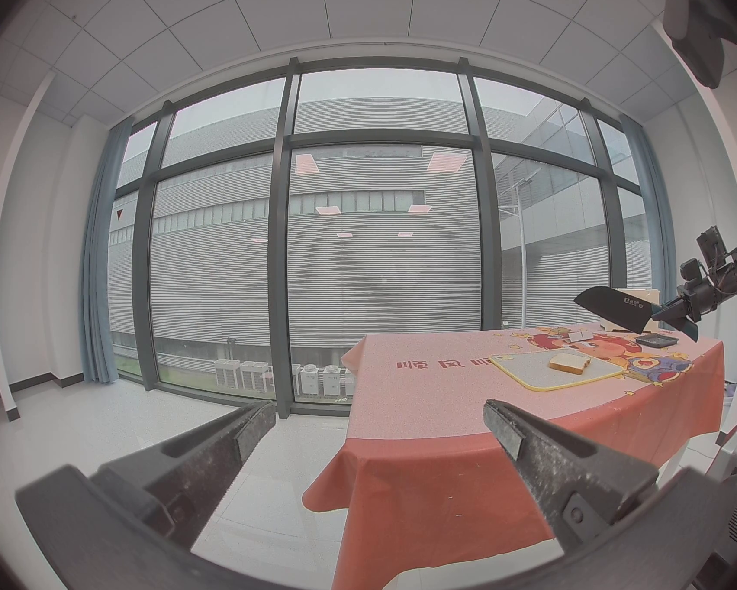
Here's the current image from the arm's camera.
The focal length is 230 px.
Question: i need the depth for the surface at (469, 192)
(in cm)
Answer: Seen from the camera, the surface at (469, 192) lies at a depth of 148.8 cm.

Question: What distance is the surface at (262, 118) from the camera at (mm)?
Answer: The range from the camera to the surface at (262, 118) is 1469 mm.

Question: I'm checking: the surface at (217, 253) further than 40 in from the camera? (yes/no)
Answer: yes

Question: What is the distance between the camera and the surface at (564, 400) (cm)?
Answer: The camera is separated from the surface at (564, 400) by 25.2 cm.

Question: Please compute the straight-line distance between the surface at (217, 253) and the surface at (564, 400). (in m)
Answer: Straight-line distance, the surface at (217, 253) to the surface at (564, 400): 2.022 m.

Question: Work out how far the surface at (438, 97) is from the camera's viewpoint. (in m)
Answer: The camera is separated from the surface at (438, 97) by 1.451 m.

